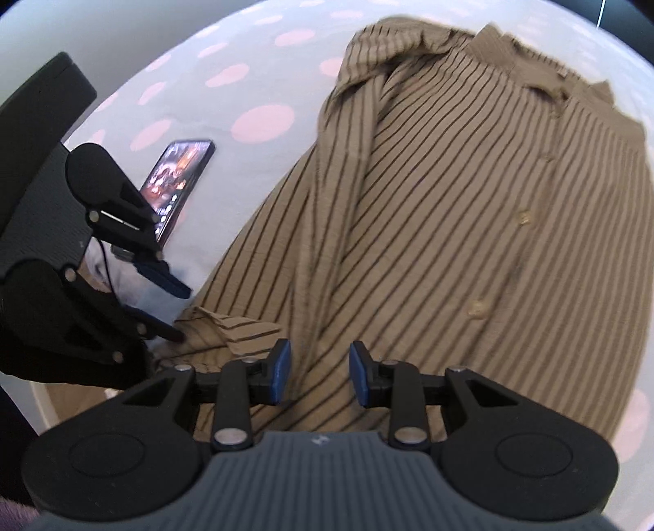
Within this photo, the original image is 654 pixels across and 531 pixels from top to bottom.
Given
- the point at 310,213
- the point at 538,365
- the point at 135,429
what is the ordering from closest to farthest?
the point at 135,429, the point at 538,365, the point at 310,213

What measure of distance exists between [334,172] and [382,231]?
7.4 centimetres

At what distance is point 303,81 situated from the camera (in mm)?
354

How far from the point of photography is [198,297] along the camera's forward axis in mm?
232

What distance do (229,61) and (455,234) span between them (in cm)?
49.4

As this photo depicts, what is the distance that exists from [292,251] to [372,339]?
9.1 cm

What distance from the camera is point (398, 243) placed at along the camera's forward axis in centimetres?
23.4

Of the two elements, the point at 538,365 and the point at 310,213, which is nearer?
the point at 538,365

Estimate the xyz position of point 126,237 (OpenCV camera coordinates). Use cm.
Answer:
(-14.2, -2.8, 18.1)

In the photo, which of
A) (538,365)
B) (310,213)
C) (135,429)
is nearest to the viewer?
(135,429)

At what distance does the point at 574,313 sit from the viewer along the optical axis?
19.2 cm

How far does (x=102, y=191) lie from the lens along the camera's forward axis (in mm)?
164

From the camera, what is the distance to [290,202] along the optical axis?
10.03 inches

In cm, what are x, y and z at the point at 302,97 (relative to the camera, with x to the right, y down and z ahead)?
(-3.2, -22.3, 33.3)

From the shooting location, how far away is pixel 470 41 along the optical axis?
322mm

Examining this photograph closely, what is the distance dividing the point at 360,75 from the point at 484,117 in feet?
0.50

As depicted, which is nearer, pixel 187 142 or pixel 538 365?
pixel 538 365

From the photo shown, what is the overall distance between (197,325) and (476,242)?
234 millimetres

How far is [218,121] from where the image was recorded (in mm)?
343

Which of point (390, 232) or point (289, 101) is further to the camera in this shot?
point (289, 101)

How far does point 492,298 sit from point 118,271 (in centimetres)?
35.2

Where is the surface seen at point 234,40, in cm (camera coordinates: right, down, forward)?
(-20.3, -51.1, 48.9)

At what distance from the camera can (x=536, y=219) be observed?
22.7 centimetres
